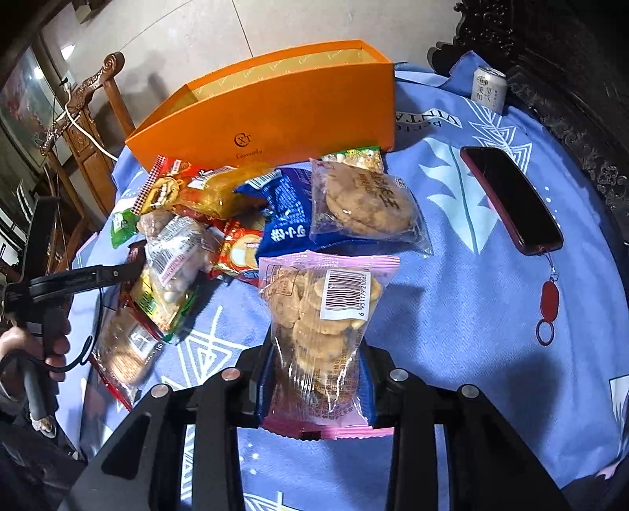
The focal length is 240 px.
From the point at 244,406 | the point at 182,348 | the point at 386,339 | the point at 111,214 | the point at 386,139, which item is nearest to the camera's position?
the point at 244,406

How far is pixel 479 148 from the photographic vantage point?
0.233 metres

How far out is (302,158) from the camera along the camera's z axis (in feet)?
0.889

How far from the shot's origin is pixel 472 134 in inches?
10.09

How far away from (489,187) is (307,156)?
8.40 inches

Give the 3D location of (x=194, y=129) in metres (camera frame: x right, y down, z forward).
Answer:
(-0.138, -0.158, 0.218)

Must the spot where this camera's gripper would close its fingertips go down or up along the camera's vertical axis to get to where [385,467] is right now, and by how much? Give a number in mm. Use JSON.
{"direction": "down", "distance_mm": 96}

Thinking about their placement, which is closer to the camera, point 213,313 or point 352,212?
point 352,212

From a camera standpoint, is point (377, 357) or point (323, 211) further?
point (323, 211)

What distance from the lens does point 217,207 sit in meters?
0.194

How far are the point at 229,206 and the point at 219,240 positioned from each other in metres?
0.032

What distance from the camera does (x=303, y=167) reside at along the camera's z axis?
27.0 cm

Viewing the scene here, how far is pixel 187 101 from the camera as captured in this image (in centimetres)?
32.5

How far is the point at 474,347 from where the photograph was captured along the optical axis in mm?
143

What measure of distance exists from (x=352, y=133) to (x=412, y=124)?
0.126 meters

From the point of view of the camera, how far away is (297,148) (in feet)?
0.842

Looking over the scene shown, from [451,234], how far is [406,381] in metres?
0.163

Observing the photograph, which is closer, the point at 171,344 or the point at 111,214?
the point at 171,344

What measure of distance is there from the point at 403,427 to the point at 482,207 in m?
0.231

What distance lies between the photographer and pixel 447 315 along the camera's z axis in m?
0.159

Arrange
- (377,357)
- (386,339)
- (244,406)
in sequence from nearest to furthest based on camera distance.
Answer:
(244,406) → (377,357) → (386,339)

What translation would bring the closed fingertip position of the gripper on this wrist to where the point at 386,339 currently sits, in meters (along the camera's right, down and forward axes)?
(0.049, 0.014, 0.031)

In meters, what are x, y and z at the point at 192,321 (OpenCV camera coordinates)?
(-0.113, 0.049, 0.199)

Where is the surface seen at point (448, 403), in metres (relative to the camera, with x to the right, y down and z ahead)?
(0.045, 0.046, 0.064)

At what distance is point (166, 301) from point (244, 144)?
0.624ft

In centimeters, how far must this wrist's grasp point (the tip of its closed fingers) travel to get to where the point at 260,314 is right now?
7.5

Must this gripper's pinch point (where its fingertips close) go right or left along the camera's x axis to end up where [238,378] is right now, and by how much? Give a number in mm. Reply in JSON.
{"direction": "left", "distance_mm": 27}
